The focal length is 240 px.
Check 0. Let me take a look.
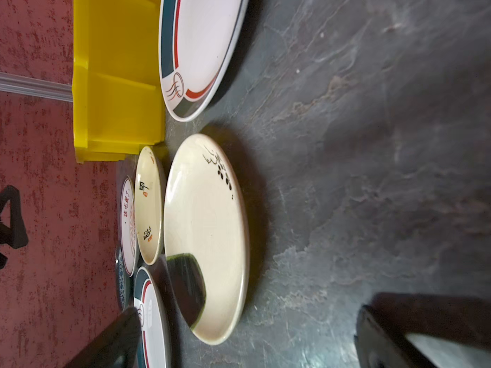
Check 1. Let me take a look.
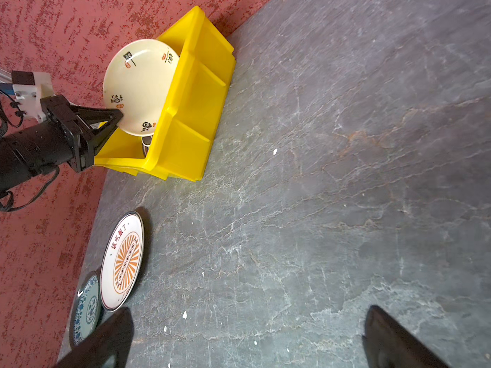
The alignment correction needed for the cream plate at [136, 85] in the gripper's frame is nineteen centimetres left and five centimetres up.
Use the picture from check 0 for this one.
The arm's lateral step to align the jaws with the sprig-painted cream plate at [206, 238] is three centimetres left.
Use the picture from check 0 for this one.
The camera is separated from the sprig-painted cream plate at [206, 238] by twenty-one centimetres.
